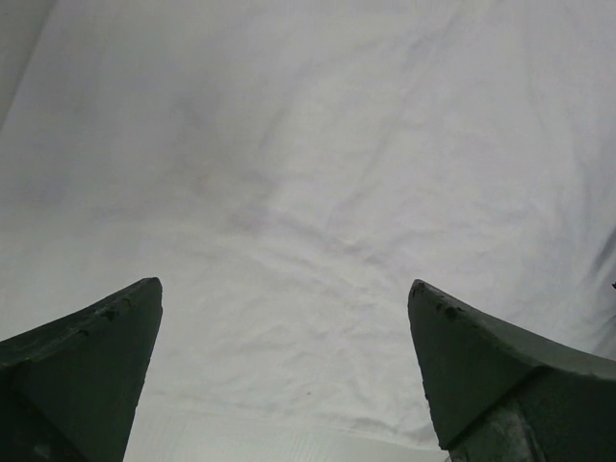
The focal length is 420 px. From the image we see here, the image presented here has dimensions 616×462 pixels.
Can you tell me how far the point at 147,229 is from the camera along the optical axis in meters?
0.199

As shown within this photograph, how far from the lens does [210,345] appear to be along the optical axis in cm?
23.2

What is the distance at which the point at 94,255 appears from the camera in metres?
0.191

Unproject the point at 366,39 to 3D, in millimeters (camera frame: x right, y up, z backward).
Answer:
(31, 103, -226)

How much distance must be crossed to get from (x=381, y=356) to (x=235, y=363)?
4.41 inches

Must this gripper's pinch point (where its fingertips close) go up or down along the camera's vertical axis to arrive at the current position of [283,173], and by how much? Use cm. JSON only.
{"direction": "up", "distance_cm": 5.1}

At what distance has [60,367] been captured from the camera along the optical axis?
82mm

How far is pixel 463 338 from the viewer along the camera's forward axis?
0.104m

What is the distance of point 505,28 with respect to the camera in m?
0.270

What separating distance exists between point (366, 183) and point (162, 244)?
12.3cm

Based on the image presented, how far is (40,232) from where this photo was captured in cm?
17.7

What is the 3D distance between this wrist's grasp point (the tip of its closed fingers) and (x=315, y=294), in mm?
110

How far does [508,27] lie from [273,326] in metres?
0.241

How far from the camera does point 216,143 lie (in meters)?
0.203

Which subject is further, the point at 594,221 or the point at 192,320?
the point at 594,221

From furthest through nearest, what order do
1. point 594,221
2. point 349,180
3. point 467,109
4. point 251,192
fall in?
point 594,221, point 467,109, point 349,180, point 251,192

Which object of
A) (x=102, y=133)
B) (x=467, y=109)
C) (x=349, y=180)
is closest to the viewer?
(x=102, y=133)

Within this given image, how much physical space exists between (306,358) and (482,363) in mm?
187

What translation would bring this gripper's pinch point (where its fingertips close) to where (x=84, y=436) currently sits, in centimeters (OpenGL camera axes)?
(-4.2, -2.7, 5.7)

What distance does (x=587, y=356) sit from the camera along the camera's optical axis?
0.277ft

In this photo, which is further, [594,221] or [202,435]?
[594,221]

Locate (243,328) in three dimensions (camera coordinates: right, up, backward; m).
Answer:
(-0.038, -0.057, -0.240)

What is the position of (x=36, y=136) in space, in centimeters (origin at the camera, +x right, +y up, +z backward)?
(-11.4, 4.0, -16.7)

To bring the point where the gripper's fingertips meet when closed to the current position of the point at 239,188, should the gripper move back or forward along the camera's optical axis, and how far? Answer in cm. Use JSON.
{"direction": "forward", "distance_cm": 6.6}

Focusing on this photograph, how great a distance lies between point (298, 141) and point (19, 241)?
141 mm

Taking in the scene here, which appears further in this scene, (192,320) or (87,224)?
(192,320)
